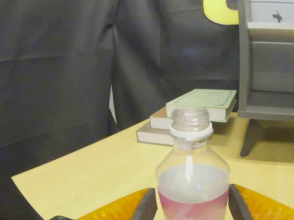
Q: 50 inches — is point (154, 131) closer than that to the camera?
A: Yes
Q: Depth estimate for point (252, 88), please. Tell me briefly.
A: Looking through the camera, point (252, 88) is about 22.2 inches away.
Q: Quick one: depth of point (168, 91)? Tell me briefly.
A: The distance between the lens and point (168, 91) is 39.2 inches.
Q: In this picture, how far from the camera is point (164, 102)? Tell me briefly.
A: From the viewpoint of this photo, point (164, 102) is 41.2 inches away.
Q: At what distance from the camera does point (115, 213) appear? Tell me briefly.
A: Point (115, 213) lies at roughly 4.3 inches from the camera.
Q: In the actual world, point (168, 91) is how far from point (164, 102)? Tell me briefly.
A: The segment joining point (168, 91) and point (164, 102) has a length of 3.5 inches.
